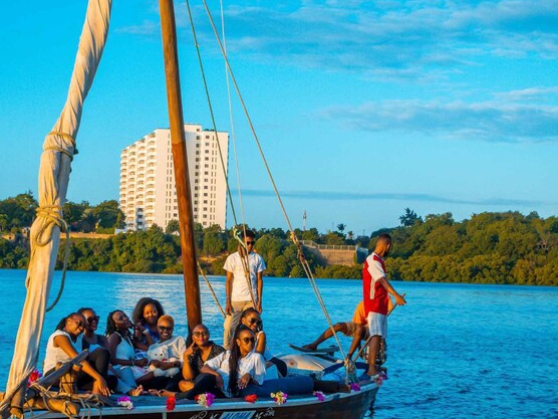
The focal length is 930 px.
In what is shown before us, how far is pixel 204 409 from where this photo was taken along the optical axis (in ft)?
36.9

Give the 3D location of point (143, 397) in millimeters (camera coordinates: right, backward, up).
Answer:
(-1640, -11170, -2263)

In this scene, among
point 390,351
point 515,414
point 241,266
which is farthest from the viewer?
point 390,351

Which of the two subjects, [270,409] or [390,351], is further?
[390,351]

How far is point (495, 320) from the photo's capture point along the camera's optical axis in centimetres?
5974

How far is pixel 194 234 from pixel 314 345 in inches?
194

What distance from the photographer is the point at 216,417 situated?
1155 centimetres

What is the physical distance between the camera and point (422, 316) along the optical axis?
61.9m

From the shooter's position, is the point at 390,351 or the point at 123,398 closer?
the point at 123,398

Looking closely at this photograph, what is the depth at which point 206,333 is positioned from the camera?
12.6 m

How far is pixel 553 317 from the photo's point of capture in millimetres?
64933

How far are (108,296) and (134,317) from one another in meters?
61.7

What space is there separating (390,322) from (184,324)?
14197 millimetres

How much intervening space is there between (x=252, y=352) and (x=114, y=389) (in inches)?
77.6

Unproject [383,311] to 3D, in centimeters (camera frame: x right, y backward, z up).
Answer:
(182, -1624, -178)

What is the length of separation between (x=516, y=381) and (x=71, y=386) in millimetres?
19403

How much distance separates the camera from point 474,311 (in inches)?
2745

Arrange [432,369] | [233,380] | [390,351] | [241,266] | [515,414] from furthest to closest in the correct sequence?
[390,351] > [432,369] > [515,414] > [241,266] > [233,380]

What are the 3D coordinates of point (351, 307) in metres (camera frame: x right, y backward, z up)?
(5.32, -68.45, -7.20)

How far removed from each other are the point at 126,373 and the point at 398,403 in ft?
35.8

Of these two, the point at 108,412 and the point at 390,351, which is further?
the point at 390,351

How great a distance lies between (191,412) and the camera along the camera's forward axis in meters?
11.2

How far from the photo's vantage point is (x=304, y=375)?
46.3 feet
